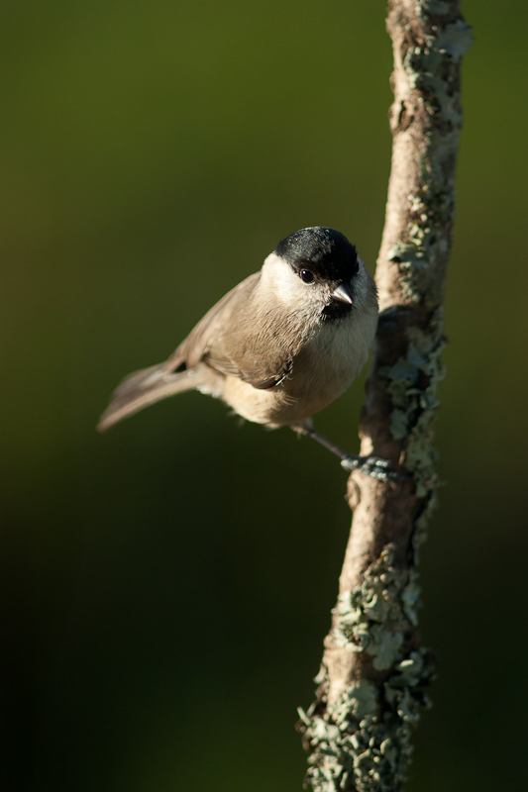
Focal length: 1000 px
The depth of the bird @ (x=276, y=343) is 0.239 m.
